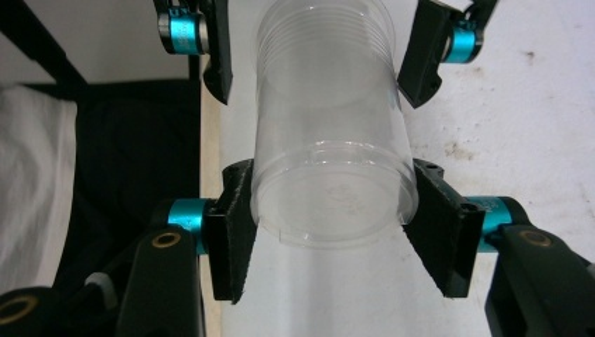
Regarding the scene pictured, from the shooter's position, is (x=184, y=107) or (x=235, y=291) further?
(x=184, y=107)

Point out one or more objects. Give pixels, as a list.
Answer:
- clear plastic cup (330, 141)

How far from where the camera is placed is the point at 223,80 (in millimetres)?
112

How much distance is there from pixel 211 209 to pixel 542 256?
0.08m

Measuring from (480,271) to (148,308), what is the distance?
0.705 ft

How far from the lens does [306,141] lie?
0.09 metres

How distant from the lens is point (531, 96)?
9.54 inches

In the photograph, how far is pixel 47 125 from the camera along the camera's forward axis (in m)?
0.34

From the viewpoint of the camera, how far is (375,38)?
12.4 centimetres

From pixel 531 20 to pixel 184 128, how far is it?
0.37 metres

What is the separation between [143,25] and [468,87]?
105.1 centimetres

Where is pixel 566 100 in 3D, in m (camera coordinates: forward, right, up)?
(0.242, 0.215, 0.054)

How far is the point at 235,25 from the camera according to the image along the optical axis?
10.11 inches

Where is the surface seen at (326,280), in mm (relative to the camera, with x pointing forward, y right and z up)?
(198, 19, -73)

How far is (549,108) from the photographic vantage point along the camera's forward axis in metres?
0.24

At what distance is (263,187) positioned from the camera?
0.09 m

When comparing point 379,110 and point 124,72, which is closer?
point 379,110

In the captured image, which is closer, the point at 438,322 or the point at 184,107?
the point at 438,322
